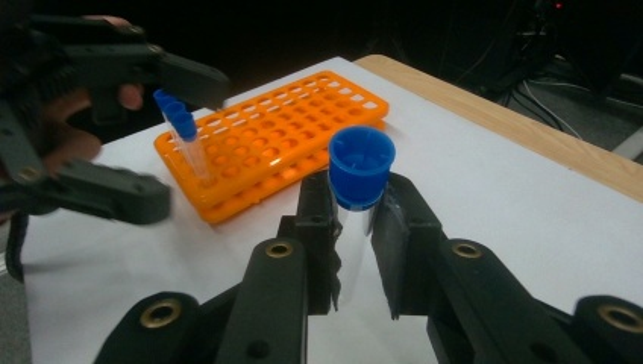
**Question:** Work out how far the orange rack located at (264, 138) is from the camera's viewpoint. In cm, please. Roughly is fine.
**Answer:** Approximately 35 cm.

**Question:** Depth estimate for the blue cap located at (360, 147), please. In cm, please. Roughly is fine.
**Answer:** Approximately 8 cm.

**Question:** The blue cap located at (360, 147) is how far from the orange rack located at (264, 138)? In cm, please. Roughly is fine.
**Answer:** Approximately 28 cm.

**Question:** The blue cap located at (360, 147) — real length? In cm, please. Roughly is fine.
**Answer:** Approximately 2 cm.

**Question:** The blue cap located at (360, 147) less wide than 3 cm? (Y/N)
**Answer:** Y.

